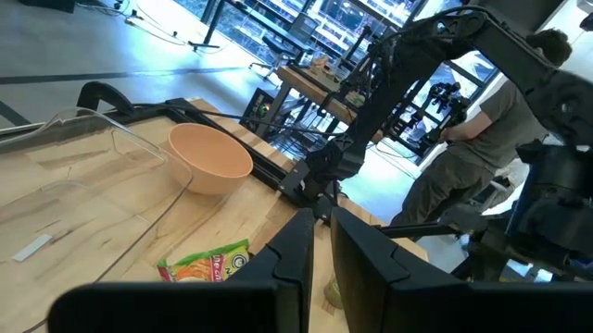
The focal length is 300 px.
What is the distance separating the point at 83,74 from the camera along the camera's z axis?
2.232 meters

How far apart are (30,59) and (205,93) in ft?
4.523

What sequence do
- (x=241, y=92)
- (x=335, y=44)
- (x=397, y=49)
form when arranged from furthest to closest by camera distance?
(x=335, y=44) → (x=241, y=92) → (x=397, y=49)

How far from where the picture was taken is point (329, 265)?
0.552 m

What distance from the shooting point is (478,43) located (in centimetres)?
41.4

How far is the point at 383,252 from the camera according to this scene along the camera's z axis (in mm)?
70

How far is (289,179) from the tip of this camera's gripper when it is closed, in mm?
554

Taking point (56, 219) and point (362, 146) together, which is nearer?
point (56, 219)

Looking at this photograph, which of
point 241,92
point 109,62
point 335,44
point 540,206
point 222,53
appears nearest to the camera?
point 540,206

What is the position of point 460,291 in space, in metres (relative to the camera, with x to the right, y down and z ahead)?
(0.020, 0.015, 0.037)

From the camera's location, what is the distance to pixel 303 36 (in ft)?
13.641

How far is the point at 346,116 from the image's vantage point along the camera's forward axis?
1.784 meters

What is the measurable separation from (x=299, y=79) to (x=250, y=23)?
3.015 meters

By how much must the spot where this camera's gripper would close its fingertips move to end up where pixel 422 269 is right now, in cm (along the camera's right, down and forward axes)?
(1.6, 0.2, -4.7)

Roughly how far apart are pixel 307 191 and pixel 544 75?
16.77 inches

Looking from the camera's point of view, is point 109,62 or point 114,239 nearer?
point 114,239

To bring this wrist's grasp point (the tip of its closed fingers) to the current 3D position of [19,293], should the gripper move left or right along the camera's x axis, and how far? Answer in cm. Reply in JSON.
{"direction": "left", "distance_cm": 26.8}

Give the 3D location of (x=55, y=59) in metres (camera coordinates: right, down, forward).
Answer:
(-1.795, -0.813, 2.193)

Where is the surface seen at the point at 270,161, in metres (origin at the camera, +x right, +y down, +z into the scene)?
(-0.067, -0.019, 0.711)

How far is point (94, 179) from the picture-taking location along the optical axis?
42.5cm

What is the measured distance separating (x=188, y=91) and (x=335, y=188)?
2710 millimetres

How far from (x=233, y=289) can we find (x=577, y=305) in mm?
41

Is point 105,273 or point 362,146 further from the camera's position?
point 362,146

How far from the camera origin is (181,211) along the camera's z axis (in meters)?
0.467

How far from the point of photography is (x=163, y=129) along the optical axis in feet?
2.007

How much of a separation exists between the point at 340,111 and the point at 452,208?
1.521m

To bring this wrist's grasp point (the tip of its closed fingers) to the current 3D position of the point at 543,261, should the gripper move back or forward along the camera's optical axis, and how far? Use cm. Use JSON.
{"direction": "forward", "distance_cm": 18.7}
